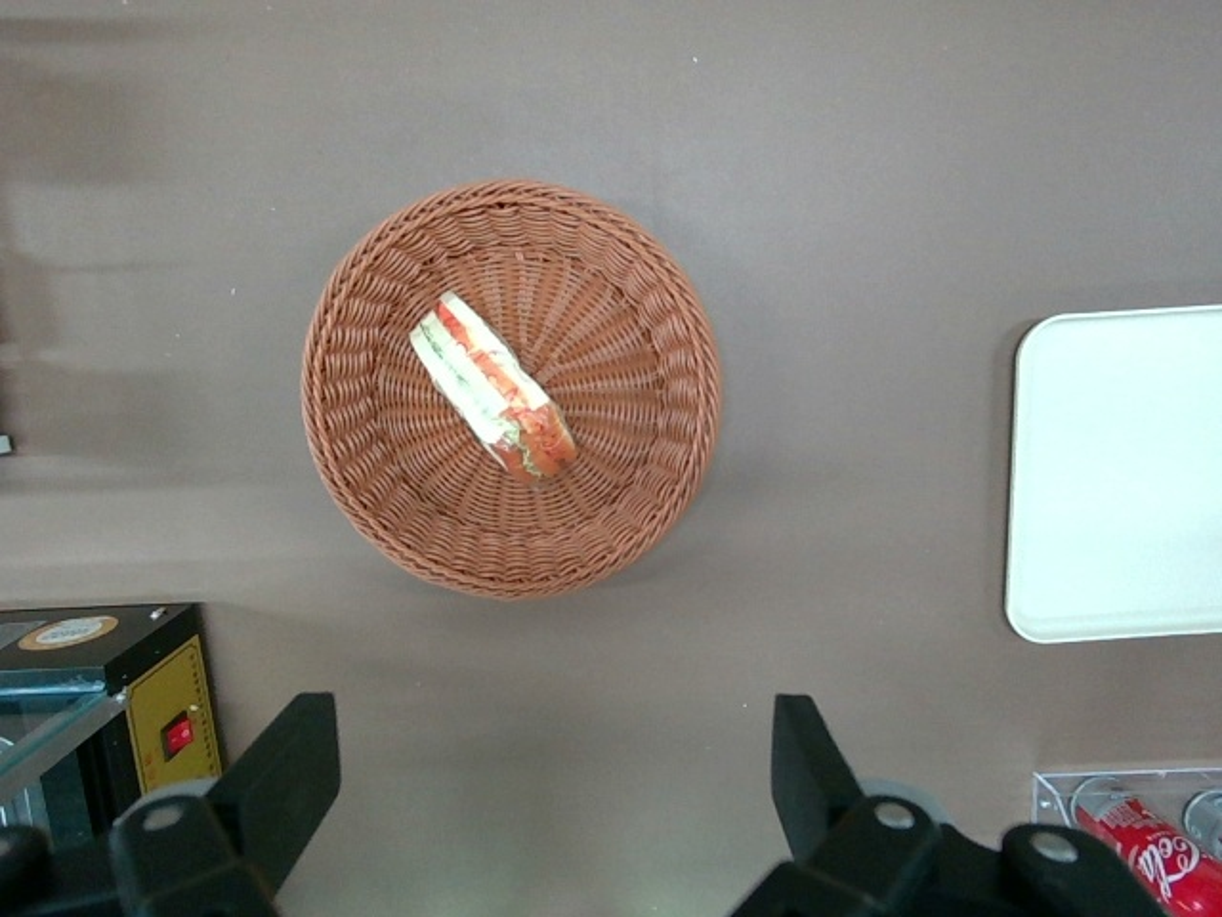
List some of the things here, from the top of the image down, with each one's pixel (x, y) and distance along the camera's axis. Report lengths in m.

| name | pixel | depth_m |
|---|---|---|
| brown wicker basket | [590, 304] | 0.548 |
| wrapped sandwich | [506, 411] | 0.455 |
| white rectangular tray | [1116, 497] | 0.587 |
| black and yellow machine | [102, 709] | 0.483 |
| red soda can | [1186, 881] | 0.545 |

